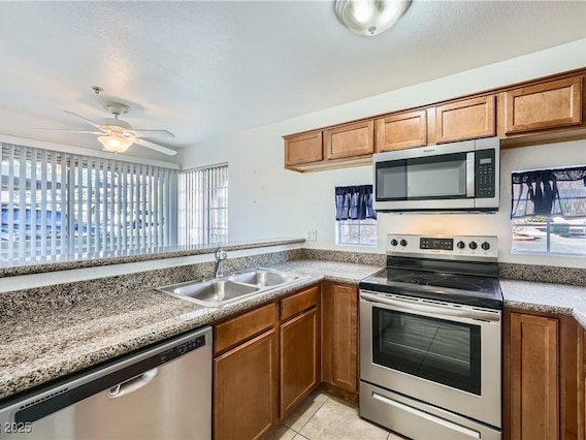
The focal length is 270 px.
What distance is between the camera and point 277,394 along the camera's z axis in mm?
1736

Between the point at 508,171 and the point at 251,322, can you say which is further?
the point at 508,171

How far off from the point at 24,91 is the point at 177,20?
2.18 meters

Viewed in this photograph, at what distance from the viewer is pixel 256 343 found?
157 centimetres

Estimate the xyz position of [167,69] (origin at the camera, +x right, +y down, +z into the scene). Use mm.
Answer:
(-1036, -1249, 2296)

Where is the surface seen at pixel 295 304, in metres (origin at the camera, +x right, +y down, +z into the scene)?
(0.02, 0.58, 1.88)

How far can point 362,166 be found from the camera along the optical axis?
2648 mm

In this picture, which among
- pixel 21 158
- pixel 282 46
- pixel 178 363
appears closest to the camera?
pixel 178 363

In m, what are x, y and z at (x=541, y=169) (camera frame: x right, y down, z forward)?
(1.80, -0.36, 1.89)

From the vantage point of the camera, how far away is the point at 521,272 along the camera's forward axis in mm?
1940

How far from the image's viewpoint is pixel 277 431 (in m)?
1.84

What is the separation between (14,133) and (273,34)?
3.57 metres

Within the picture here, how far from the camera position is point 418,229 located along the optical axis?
2.36m

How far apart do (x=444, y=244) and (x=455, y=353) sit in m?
0.85

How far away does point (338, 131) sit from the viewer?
2.41m

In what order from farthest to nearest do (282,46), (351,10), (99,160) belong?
1. (99,160)
2. (282,46)
3. (351,10)

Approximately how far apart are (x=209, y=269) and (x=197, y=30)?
161 centimetres

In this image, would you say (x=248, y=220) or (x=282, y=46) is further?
(x=248, y=220)

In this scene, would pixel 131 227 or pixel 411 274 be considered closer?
pixel 411 274

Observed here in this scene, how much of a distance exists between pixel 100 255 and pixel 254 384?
3.74ft

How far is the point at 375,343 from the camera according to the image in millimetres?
1858

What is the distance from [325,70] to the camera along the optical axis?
2.20 meters

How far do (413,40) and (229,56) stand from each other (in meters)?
1.32
